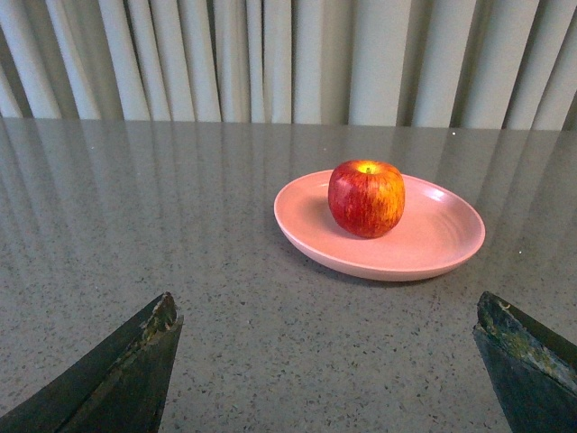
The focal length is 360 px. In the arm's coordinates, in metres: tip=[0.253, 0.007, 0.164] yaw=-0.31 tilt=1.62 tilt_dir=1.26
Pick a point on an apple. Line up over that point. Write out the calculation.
Apple: pixel (367, 199)
Where the gripper would land: below the picture
Offset right in the picture: about 0.062 m
Offset up in the picture: about 0.202 m
Picture right, in the arm's axes = (cos(yaw), sin(yaw)) = (cos(-0.31), sin(-0.31)) = (0.952, -0.305)
Picture up, in the arm's axes = (-sin(yaw), cos(yaw)) = (0.305, 0.952)
Move = offset right * picture right + offset up * picture up = 0.062 * (0.952, -0.305) + 0.202 * (0.305, 0.952) = (0.121, 0.173) m
New position = tip + move = (0.253, 0.007) + (0.121, 0.173) = (0.374, 0.180) m
Distance to move = sqrt(0.121^2 + 0.173^2) = 0.211 m
Lined up already (within 0.02 m)? 0.211 >= 0.02, so no
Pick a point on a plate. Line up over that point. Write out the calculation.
Plate: pixel (433, 244)
Where the gripper would land: below the picture
Offset right in the picture: about 0.130 m
Offset up in the picture: about 0.203 m
Picture right, in the arm's axes = (cos(yaw), sin(yaw)) = (cos(-0.31), sin(-0.31)) = (0.952, -0.305)
Picture up, in the arm's axes = (-sin(yaw), cos(yaw)) = (0.305, 0.952)
Move = offset right * picture right + offset up * picture up = 0.130 * (0.952, -0.305) + 0.203 * (0.305, 0.952) = (0.186, 0.154) m
New position = tip + move = (0.253, 0.007) + (0.186, 0.154) = (0.439, 0.161) m
Distance to move = sqrt(0.186^2 + 0.154^2) = 0.241 m
Lined up already (within 0.02 m)? 0.241 >= 0.02, so no
